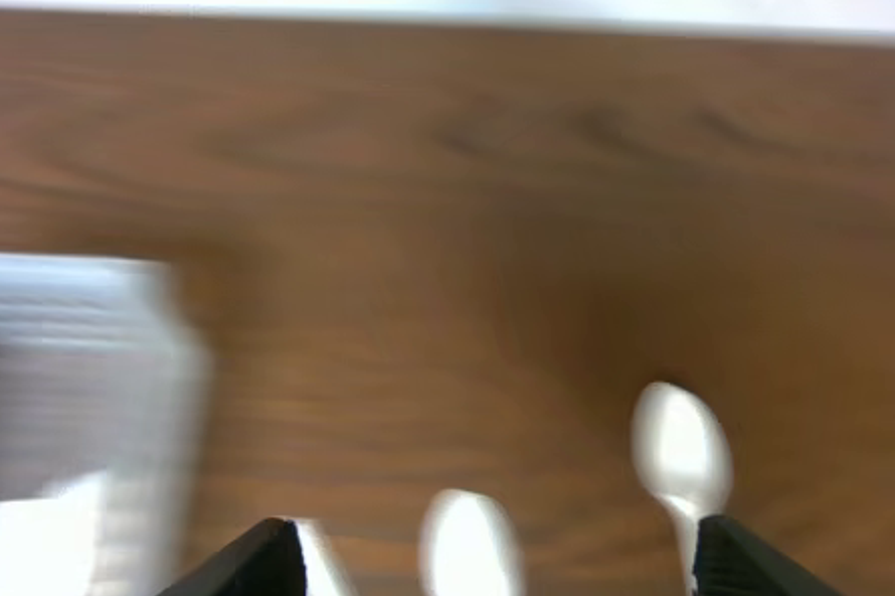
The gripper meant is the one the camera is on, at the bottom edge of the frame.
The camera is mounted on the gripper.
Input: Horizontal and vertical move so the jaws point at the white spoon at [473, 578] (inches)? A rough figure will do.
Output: 0 to the left and 7 down
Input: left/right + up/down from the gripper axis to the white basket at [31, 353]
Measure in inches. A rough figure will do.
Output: 10 to the left and 3 down
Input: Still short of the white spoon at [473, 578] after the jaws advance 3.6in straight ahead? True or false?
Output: True.
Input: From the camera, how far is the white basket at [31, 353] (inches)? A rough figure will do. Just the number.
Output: 13
